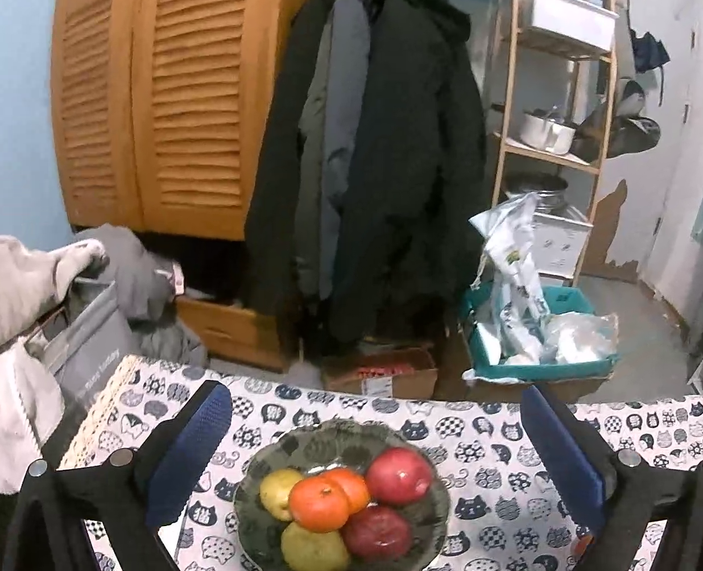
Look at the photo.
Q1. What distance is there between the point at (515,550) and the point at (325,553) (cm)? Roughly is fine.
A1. The distance is about 23 centimetres.

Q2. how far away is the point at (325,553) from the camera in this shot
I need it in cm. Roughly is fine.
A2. Looks like 27 centimetres.

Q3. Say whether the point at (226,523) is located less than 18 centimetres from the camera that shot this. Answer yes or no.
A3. No

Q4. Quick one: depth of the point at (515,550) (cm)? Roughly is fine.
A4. The depth is 29 centimetres.

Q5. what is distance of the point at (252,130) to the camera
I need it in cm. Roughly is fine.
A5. 64 centimetres or so.

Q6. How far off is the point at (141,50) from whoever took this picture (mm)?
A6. Estimated at 560 millimetres.

